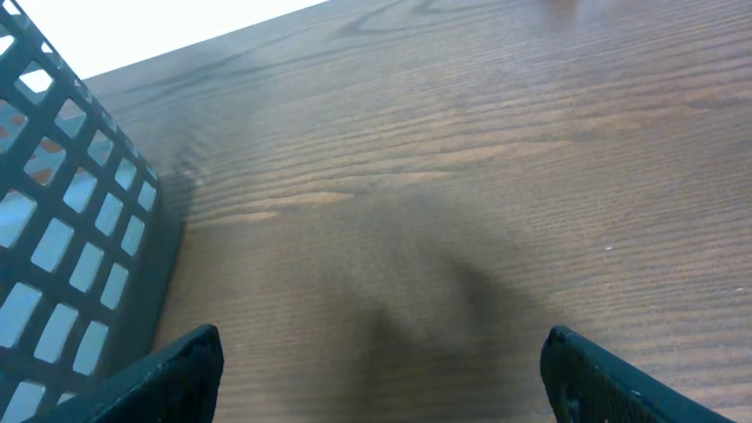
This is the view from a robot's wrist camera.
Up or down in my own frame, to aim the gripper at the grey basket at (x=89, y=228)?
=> The gripper should go down.
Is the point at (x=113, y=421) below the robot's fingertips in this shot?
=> Yes.
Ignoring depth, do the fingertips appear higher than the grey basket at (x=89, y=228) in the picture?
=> No.
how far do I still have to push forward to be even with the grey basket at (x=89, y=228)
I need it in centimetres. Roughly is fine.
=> Approx. 11 centimetres.
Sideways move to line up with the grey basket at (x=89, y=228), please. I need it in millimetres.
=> Around 157 millimetres left.
